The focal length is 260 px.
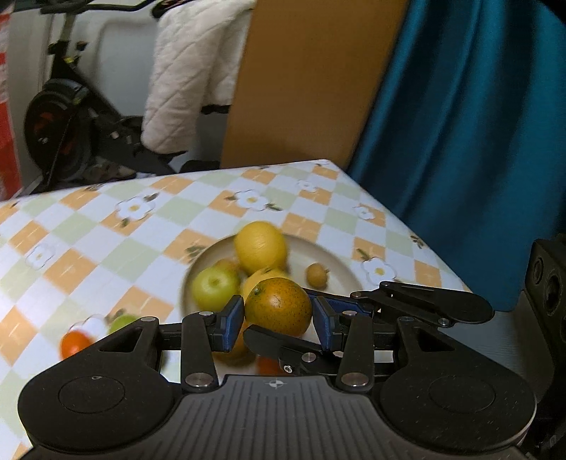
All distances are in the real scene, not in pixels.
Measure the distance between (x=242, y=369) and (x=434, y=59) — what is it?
2.125ft

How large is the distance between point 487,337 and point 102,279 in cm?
33.4

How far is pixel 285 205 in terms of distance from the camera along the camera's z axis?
41.5 cm

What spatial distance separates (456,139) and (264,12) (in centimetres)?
46.6

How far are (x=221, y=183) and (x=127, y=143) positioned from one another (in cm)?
65.6

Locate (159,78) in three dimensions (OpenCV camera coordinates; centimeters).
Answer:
(-32.2, -43.9, 57.3)

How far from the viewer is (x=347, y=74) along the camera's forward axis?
47.7 cm

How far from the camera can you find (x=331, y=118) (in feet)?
1.809

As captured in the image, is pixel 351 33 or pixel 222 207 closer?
pixel 222 207

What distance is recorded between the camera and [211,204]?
376 mm

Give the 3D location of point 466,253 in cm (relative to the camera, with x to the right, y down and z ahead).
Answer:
(39.0, 2.8, 44.4)

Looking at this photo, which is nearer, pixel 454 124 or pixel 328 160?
pixel 454 124

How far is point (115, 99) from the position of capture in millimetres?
974

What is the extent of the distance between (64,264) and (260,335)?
10.39 inches

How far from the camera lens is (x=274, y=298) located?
144 mm

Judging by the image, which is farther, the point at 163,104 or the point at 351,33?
the point at 163,104

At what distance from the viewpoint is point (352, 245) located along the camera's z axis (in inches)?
14.95

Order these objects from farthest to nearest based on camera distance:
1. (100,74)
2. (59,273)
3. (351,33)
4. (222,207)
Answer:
(100,74) → (351,33) → (222,207) → (59,273)

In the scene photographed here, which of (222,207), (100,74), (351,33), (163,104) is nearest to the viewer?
(222,207)

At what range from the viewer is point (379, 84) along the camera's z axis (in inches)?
19.28

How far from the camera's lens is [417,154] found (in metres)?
0.511

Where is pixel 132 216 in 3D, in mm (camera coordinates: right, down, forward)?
(-196, -31, 320)

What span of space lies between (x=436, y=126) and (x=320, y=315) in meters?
0.533
